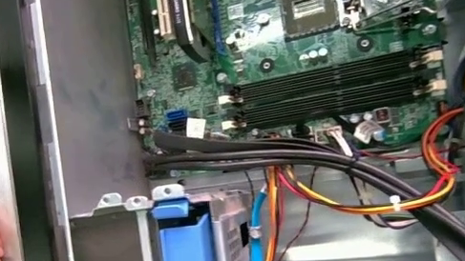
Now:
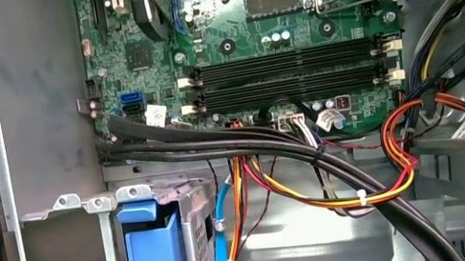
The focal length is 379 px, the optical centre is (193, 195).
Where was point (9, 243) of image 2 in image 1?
[58, 236]
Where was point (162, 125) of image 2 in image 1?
[201, 136]
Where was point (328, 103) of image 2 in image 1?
[367, 115]
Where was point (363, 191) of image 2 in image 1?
[396, 197]
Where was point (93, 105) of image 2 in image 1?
[141, 122]
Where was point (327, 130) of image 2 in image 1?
[367, 141]
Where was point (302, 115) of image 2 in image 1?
[339, 128]
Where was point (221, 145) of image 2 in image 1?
[256, 154]
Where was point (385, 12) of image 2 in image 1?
[424, 25]
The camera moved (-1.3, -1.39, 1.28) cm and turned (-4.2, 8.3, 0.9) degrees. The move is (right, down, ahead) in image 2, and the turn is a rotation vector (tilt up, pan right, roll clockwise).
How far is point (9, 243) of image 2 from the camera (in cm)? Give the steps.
In image 1: (58, 236)
Lens distortion: small
Without the rotation = (58, 236) rotated by (4.2, -8.3, -0.9) degrees = (-6, 212)
Parallax in y = 212 - 243 = -31 px
Pixels from centre = 212 - 195 = 17 px
Depth = (focal length * move down - pixels from centre * move ahead) / parallax = (379 * (-1.39) - 17 * 1.28) / (-31) = (-526.81 - 21.76) / (-31) = -548.57 / (-31) = 17.7 cm
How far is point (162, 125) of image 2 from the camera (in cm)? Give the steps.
In image 1: (201, 136)
Lens distortion: small
Without the rotation = (201, 136) rotated by (4.2, -8.3, -0.9) degrees = (144, 107)
Parallax in x = 144 - 162 = -18 px
Pixels from centre = 144 - 193 = -49 px
Depth = (focal length * move right - pixels from centre * move ahead) / parallax = (379 * (-1.3) - (-49) * 1.28) / (-18) = (-492.7 - (-62.72)) / (-18) = -429.98 / (-18) = 23.9 cm
